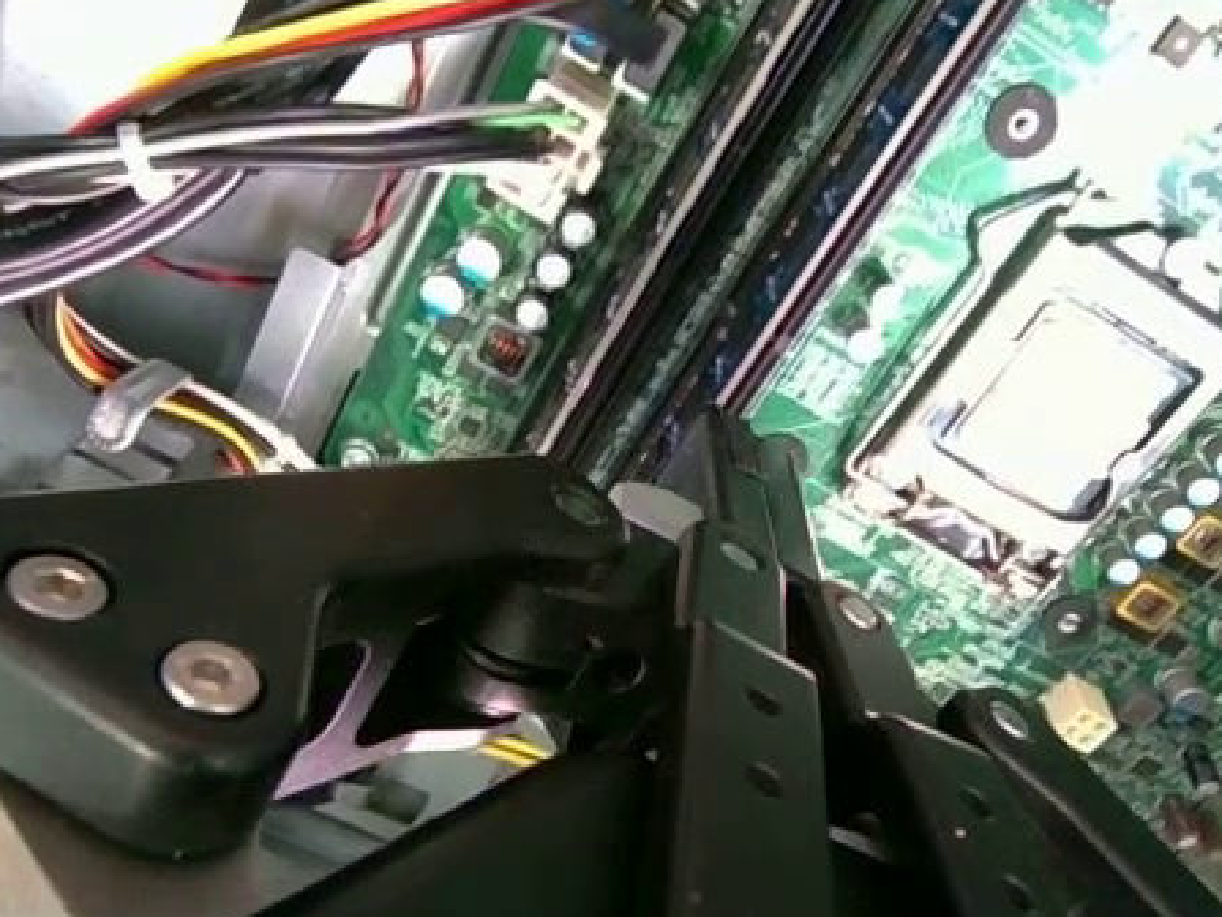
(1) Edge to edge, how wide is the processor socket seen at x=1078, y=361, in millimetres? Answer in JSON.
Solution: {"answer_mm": 51}
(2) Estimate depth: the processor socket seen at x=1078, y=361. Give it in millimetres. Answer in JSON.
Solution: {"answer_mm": 198}
